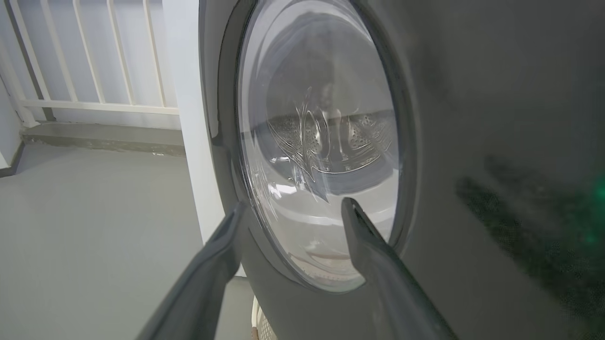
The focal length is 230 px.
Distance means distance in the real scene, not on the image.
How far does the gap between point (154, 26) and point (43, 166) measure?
0.839 meters

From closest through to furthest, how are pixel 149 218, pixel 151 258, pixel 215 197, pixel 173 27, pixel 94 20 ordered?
pixel 173 27, pixel 215 197, pixel 151 258, pixel 149 218, pixel 94 20

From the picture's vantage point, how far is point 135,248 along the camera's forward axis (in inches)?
26.70

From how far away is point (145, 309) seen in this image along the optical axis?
1.722 feet

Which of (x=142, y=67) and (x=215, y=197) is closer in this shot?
(x=215, y=197)

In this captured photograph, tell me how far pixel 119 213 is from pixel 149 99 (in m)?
0.706

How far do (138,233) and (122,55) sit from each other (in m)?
0.932

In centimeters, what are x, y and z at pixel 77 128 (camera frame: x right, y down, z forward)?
(-129.3, -22.4, 132.4)

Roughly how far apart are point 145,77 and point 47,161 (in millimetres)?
622

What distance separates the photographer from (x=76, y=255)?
63.7 cm

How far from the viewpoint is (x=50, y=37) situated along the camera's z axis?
1.072 meters

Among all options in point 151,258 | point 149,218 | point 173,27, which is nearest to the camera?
point 173,27

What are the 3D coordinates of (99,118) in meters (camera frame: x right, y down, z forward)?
(-1.191, -0.287, 1.362)

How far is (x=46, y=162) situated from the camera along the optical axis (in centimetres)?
108.5

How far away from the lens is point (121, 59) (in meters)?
1.125

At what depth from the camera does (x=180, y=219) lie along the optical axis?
80.9 cm

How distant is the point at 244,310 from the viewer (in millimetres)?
543

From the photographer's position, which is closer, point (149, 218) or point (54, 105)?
point (149, 218)

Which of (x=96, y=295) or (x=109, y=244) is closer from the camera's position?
(x=96, y=295)

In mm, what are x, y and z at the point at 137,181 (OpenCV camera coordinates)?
(-696, 64, 996)

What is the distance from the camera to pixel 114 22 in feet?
3.428

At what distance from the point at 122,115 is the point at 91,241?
938 millimetres

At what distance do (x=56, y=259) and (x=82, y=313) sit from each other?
0.761 feet
